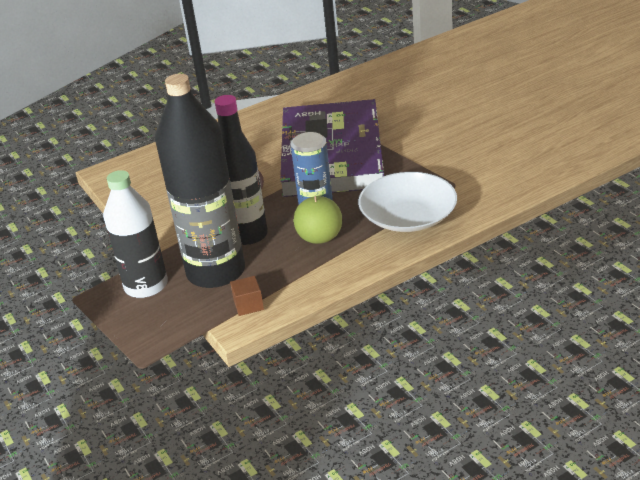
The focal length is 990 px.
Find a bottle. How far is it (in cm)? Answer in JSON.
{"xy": [133, 238], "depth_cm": 135.0}
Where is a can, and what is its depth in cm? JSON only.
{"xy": [311, 166], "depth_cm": 145.2}
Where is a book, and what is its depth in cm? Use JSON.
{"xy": [343, 139], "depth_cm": 164.9}
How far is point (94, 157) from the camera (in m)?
3.60
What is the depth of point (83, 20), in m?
4.06
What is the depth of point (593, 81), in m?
1.79
